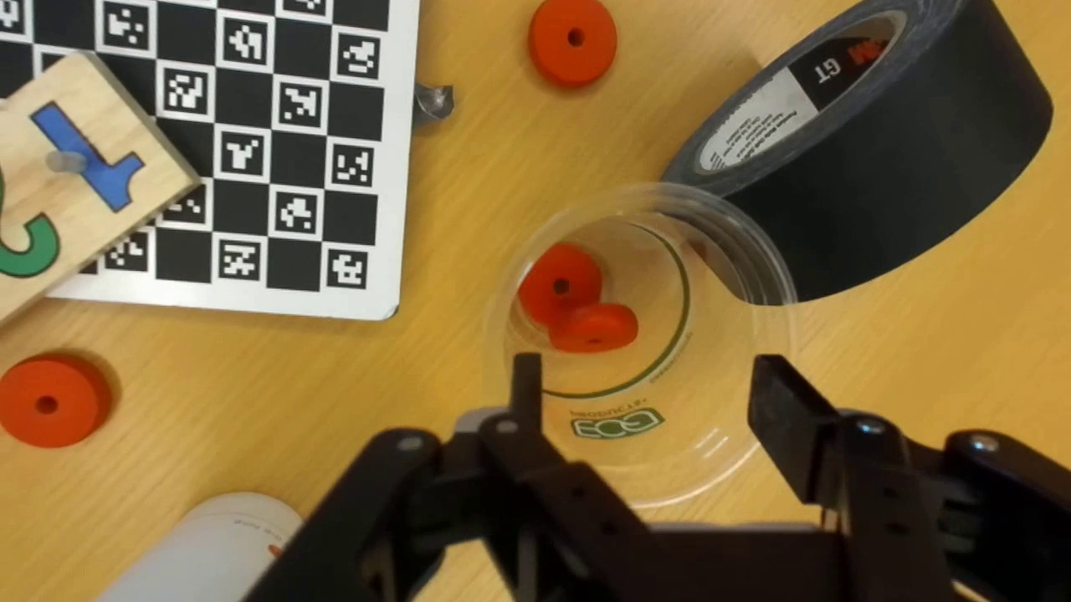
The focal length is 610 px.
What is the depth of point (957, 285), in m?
0.319
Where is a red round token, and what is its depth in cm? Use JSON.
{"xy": [574, 30], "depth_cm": 25.2}
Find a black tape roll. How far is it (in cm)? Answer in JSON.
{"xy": [913, 76], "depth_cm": 16.6}
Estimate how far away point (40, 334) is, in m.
0.239
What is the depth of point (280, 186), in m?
0.232
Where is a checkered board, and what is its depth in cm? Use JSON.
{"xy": [269, 80], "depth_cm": 22.6}
